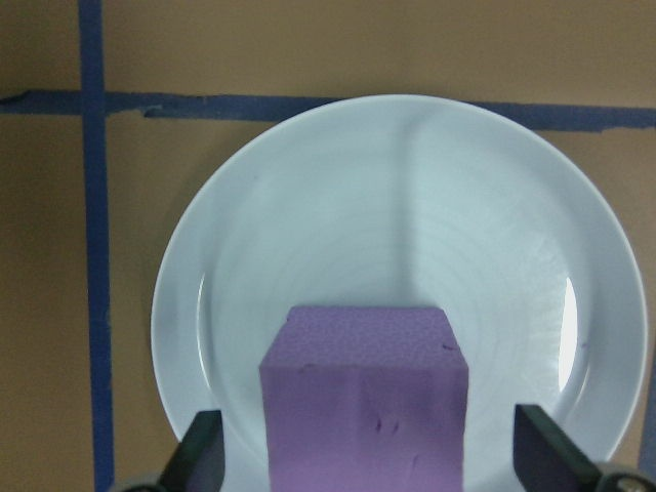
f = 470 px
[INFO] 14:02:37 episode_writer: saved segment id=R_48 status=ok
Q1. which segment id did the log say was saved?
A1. The saved segment id is R_48.

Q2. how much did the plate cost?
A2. can't tell from a photo

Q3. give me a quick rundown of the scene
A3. A purple block sits over a pale round plate, with dark gripper fingers on either side at the bottom edge. The plate is on a brown surface with strips of blue tape crossing it.

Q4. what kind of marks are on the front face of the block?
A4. a few small dark nicks

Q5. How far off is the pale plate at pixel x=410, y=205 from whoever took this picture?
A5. roughly 7.6 in

